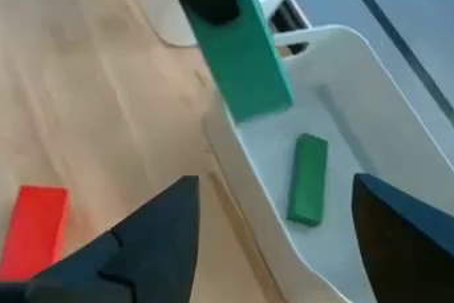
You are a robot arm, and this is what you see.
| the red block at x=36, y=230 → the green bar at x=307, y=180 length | 7.9in |
